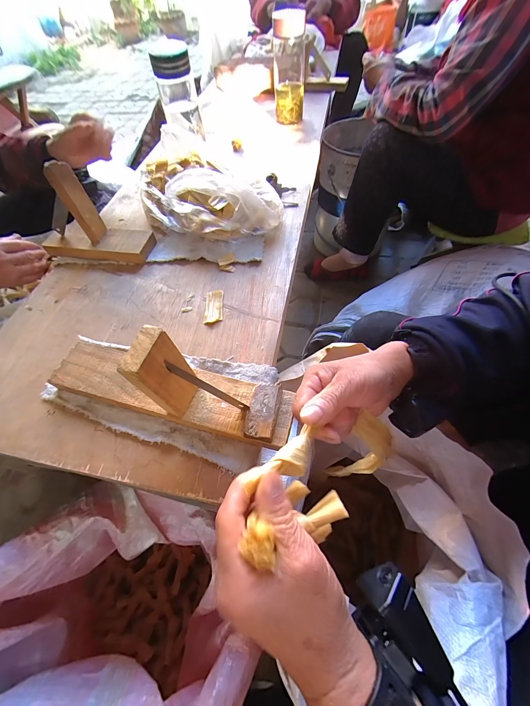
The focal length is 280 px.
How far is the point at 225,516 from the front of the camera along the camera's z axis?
18.0 centimetres

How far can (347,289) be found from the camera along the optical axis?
101.5 cm

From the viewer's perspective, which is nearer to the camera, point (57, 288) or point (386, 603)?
point (386, 603)

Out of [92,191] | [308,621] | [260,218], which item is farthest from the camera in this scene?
[92,191]

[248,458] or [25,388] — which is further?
[25,388]

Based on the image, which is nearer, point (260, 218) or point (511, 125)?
point (260, 218)

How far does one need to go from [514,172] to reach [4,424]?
114.4cm

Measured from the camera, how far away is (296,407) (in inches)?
9.87

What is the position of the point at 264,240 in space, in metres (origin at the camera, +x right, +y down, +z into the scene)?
(0.000, -0.185, 0.464)

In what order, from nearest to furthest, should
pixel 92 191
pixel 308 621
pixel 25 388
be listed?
pixel 308 621 < pixel 25 388 < pixel 92 191

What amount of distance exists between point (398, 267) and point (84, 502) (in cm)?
114.5

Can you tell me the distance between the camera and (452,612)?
26.2cm

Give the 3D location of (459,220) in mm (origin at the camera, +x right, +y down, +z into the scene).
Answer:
(575, -392, 833)

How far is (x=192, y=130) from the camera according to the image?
2.002 ft

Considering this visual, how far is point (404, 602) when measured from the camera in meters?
0.186

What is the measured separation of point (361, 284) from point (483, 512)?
0.812 metres

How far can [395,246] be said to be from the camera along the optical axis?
1.141 metres

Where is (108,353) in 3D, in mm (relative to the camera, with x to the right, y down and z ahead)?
(-187, 1, 336)

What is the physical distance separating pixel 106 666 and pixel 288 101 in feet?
3.539

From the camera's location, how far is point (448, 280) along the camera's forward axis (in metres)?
0.715

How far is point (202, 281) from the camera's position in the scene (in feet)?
1.395

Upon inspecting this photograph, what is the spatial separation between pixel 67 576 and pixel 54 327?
13.23 inches

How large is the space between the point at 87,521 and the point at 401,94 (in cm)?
105.9
